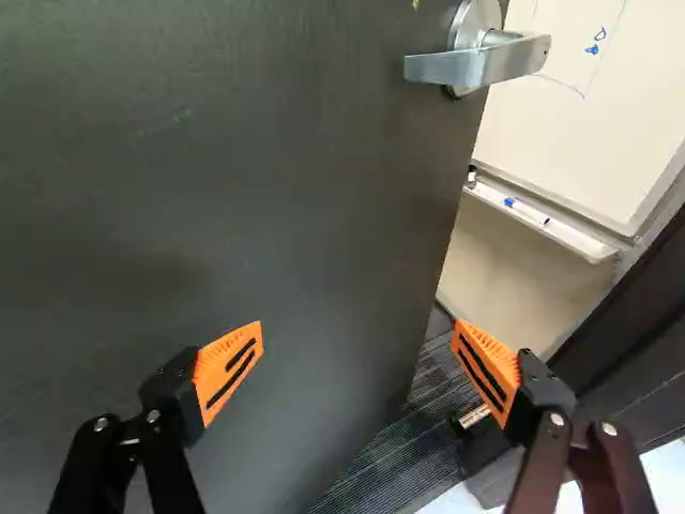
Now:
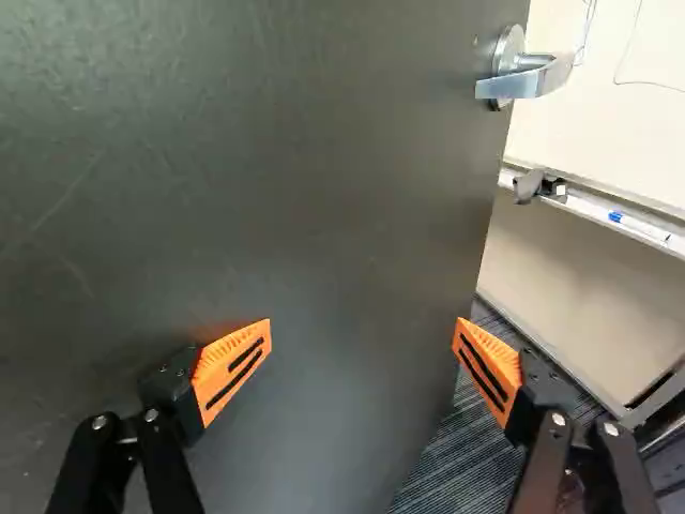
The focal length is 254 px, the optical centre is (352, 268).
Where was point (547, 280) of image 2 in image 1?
[469, 261]
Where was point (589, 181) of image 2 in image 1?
[491, 168]
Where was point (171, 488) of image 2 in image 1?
on the gripper
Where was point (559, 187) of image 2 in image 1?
[470, 174]
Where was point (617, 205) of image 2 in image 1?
[510, 190]
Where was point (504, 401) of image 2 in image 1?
on the gripper
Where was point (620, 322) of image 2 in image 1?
[523, 298]
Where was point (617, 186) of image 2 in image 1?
[512, 174]
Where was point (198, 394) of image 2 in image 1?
on the gripper
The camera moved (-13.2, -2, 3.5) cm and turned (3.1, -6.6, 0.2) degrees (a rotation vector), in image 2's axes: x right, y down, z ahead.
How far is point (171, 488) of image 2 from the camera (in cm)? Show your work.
Match in image 1: it moves with the camera, so can't triangulate
Depth by eye: about 7.8 cm
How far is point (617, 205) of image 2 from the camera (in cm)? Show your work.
Match in image 1: (510, 190)
Lens distortion: too large to triangulate
Depth by eye: about 58.5 cm
